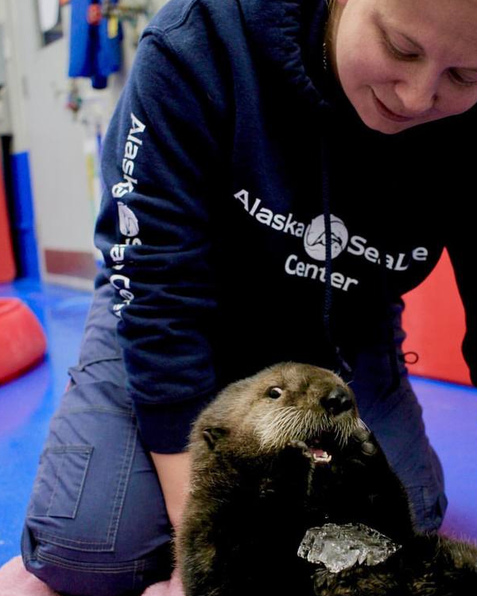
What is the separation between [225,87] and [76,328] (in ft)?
8.33

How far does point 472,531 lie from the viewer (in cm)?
142

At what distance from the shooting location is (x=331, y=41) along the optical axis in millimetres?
1101

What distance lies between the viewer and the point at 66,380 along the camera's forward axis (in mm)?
2623

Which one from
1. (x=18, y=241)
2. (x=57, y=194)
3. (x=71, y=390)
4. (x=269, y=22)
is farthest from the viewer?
(x=18, y=241)

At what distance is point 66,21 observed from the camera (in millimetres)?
4314

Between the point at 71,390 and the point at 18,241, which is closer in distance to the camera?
the point at 71,390

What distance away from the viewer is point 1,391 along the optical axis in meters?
2.58

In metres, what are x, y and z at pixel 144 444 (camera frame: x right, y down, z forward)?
(-0.18, 0.28, 1.28)

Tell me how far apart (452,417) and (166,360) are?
47.4 inches

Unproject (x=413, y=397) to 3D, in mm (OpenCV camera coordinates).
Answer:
(393, 223, 1498)

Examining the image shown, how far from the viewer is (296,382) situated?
3.06ft

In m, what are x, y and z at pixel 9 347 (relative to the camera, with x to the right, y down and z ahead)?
(-0.91, 0.20, 2.66)

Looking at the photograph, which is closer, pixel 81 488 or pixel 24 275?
pixel 81 488

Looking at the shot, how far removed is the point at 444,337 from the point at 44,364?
65.0 inches

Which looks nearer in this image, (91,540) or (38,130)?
(91,540)

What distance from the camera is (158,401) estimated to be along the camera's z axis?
1.17 m

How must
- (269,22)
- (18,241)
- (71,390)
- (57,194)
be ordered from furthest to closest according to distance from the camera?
(18,241) > (57,194) > (71,390) > (269,22)

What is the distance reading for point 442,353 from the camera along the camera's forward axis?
2.34 m

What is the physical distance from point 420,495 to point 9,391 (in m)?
1.75

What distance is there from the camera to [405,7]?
0.83 metres

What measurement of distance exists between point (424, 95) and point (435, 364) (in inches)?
64.1

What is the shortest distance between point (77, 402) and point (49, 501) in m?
0.21
